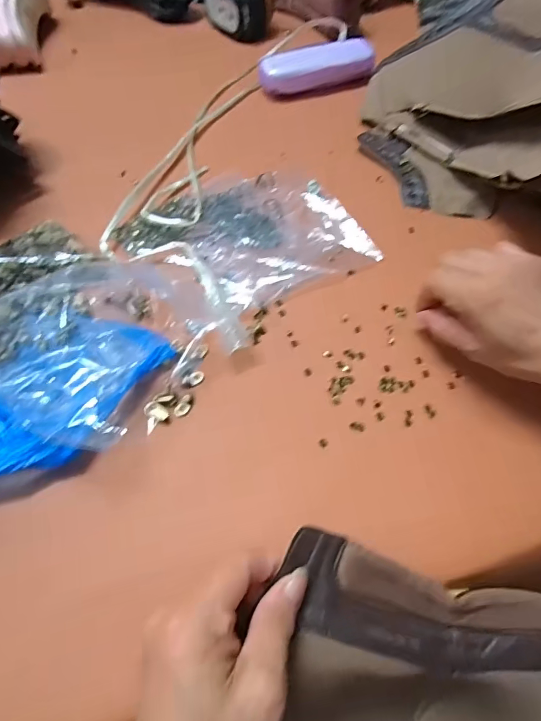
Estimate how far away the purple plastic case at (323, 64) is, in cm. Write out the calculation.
Endpoints: (258, 79), (375, 56)
Actual span ≈ 14.1 cm
Span in pixels = √((375 - 258)² + (79 - 56)²) = 119 px
Focal length ≈ 430 px
Depth = focal length × actual span / span in pixels = 430 × 14.1 / 119 = 50.9 cm
